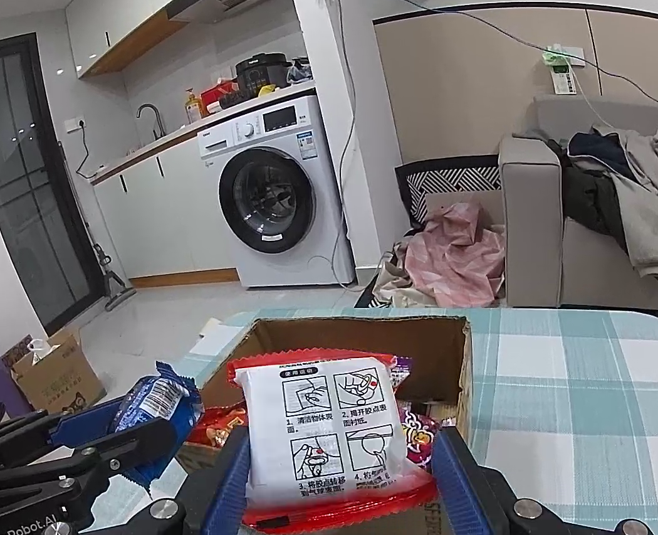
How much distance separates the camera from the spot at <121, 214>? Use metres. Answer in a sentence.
The spot at <121, 214> has a depth from the camera of 2.371 metres.
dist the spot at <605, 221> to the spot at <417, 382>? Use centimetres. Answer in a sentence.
The vector from the spot at <605, 221> to the spot at <417, 382> has a length of 98.7 centimetres.
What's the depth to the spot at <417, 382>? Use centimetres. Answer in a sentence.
From the lens, the spot at <417, 382> is about 31.6 centimetres away.
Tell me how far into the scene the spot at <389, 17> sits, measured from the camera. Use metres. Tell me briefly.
The depth of the spot at <389, 17> is 1.652 metres.
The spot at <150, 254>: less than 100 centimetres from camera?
No
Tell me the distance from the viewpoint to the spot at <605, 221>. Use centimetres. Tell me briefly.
The depth of the spot at <605, 221> is 92.1 centimetres.
